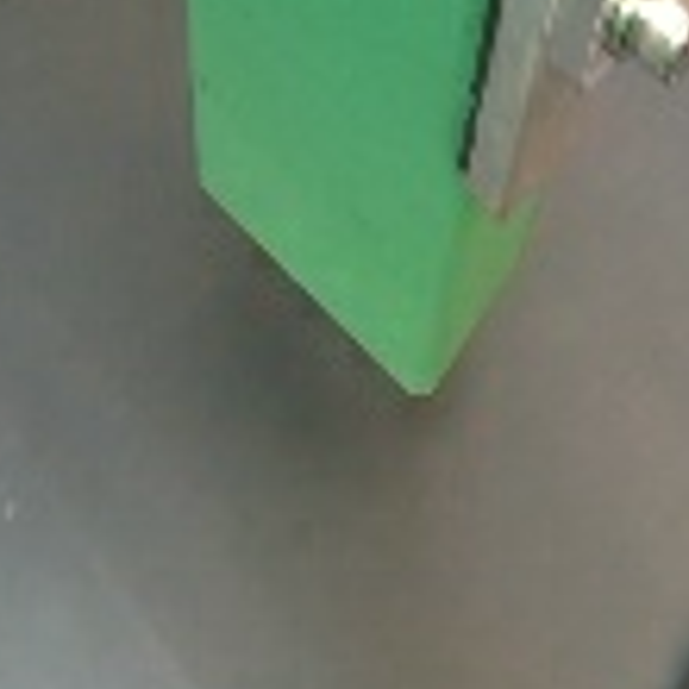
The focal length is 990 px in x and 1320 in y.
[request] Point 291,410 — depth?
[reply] It's about 208 millimeters away.
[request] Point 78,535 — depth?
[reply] It's about 194 millimeters away.
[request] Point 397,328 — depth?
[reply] It's about 183 millimeters away.
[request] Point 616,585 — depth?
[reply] It's about 201 millimeters away.
